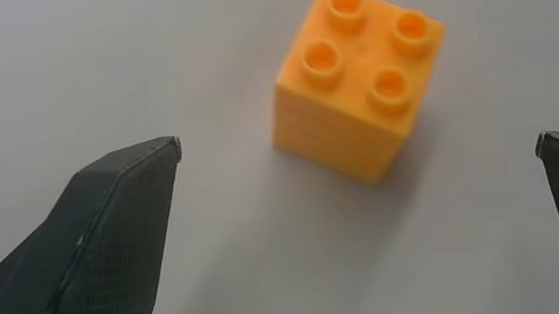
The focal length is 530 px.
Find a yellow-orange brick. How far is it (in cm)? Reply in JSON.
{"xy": [353, 77], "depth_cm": 11.2}
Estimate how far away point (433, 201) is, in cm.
13.4
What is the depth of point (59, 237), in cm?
6.3
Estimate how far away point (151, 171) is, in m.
0.085
